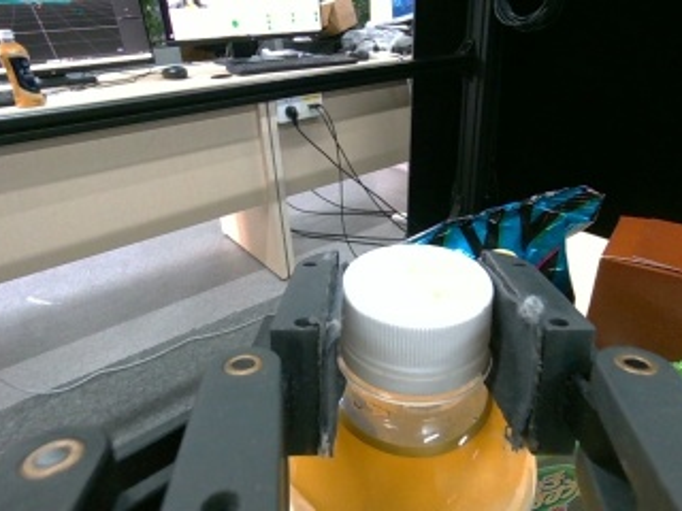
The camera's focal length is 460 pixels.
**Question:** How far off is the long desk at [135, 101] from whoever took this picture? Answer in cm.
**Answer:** 82.3 cm

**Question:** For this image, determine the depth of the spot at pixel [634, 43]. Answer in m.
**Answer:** 1.024 m

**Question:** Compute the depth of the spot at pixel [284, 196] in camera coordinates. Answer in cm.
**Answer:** 165.5 cm

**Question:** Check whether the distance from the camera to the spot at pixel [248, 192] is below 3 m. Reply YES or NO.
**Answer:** YES

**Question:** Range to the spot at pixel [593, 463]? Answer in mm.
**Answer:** 65 mm

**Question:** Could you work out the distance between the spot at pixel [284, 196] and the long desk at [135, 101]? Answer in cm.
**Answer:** 84.8 cm

